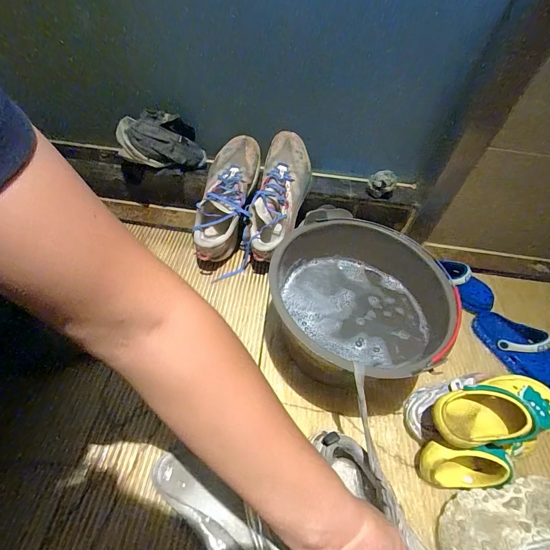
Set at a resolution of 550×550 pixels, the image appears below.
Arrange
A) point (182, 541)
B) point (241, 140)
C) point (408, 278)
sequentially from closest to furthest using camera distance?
point (182, 541)
point (408, 278)
point (241, 140)

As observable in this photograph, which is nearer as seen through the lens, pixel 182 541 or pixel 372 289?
pixel 182 541

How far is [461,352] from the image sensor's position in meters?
0.577

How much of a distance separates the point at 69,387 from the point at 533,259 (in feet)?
3.324

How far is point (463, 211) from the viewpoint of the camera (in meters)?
0.710

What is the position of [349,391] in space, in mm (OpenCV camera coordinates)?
(120, 188, 494)

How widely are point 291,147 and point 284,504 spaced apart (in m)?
0.594

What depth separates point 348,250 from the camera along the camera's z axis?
576 mm

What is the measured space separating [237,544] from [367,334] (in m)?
0.322

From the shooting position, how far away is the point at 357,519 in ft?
0.807

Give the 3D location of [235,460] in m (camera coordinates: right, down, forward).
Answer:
(-0.029, 0.138, 0.228)

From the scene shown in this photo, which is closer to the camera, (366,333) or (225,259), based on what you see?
(366,333)

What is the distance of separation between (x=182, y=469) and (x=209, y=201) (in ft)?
1.479

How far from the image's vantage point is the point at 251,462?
0.227m

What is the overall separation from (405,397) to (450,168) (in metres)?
0.480

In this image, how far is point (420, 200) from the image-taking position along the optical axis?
70.9cm

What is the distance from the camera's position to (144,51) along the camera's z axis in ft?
1.809

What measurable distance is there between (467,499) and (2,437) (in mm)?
626

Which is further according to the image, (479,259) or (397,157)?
(479,259)

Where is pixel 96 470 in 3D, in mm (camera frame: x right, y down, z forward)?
(-248, 271, 426)

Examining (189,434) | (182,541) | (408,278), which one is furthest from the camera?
(408,278)

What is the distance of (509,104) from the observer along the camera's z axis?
20.68 inches

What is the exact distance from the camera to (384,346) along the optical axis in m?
0.453
